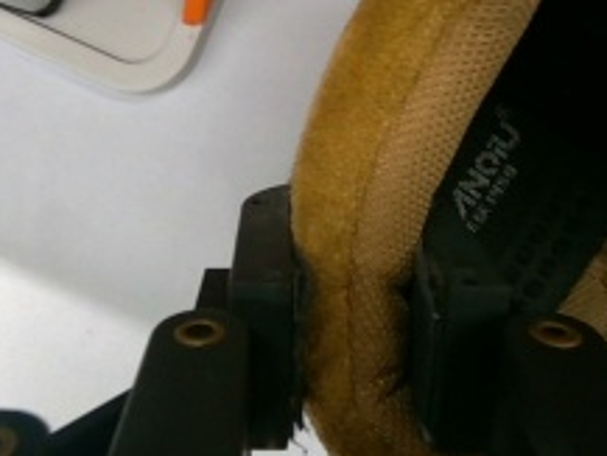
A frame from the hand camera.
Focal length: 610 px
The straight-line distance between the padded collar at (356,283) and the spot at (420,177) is 1.7 cm.
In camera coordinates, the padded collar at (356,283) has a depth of 8.4 cm.
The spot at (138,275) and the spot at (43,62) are 8.3 cm apart.
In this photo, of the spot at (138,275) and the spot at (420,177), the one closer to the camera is the spot at (420,177).
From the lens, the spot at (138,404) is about 6.1 cm away.
